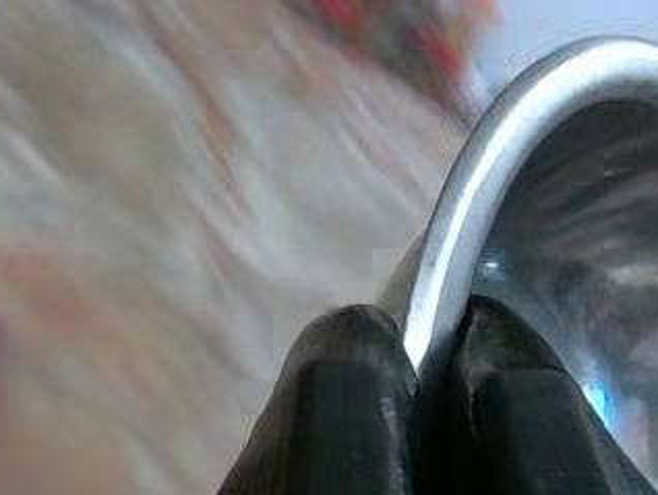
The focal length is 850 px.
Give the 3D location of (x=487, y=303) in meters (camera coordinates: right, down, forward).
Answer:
(0.018, 0.006, 0.092)

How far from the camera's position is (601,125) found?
0.421 feet

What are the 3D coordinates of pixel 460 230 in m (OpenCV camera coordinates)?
(0.014, -0.002, 0.091)

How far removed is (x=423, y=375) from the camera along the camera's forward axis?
0.083 m

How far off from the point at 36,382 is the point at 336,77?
0.569 meters

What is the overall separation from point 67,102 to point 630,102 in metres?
0.370

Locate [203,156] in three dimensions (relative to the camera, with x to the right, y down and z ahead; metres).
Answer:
(-0.071, -0.052, 0.482)

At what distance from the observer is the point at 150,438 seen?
281 mm

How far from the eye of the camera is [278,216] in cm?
47.3

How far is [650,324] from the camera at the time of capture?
162 millimetres

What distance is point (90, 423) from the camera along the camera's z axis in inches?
10.67

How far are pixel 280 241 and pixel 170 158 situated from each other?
0.246 feet

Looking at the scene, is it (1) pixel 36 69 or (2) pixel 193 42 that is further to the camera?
(2) pixel 193 42

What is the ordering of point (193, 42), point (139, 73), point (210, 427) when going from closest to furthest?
1. point (210, 427)
2. point (139, 73)
3. point (193, 42)

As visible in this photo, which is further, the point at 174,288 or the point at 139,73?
the point at 139,73

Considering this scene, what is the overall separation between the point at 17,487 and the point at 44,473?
0.034 ft

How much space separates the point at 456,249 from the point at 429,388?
0.053 feet

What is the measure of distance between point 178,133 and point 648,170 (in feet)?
1.235

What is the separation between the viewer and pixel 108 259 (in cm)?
35.0

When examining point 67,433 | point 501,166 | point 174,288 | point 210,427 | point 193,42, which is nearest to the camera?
point 501,166

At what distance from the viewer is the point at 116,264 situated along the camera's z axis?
35.1 cm

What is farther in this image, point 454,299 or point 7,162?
point 7,162

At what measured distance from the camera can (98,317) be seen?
0.316m
